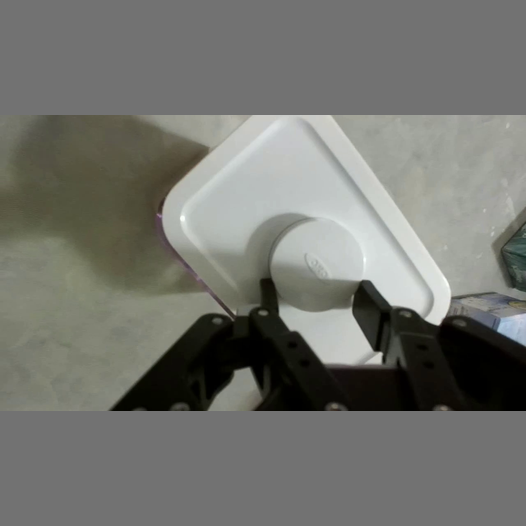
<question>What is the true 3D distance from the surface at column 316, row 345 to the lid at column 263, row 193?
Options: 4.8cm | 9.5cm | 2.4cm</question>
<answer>9.5cm</answer>
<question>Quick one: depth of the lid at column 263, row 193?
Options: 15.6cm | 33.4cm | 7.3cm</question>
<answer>15.6cm</answer>
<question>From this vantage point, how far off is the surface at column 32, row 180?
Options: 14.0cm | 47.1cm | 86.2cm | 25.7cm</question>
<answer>25.7cm</answer>
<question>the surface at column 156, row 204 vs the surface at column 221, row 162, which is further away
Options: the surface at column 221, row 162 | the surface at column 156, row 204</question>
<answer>the surface at column 156, row 204</answer>
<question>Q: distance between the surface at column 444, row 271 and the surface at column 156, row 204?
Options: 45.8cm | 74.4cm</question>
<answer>45.8cm</answer>
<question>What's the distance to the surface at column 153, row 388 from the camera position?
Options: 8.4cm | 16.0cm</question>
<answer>8.4cm</answer>
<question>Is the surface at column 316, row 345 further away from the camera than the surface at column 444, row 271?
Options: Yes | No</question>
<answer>No</answer>
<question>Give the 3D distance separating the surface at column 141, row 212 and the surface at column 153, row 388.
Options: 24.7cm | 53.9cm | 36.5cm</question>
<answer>24.7cm</answer>
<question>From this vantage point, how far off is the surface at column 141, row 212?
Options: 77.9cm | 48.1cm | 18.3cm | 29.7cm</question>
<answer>29.7cm</answer>
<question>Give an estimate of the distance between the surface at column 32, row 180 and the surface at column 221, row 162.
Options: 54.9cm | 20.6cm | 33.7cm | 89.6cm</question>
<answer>20.6cm</answer>
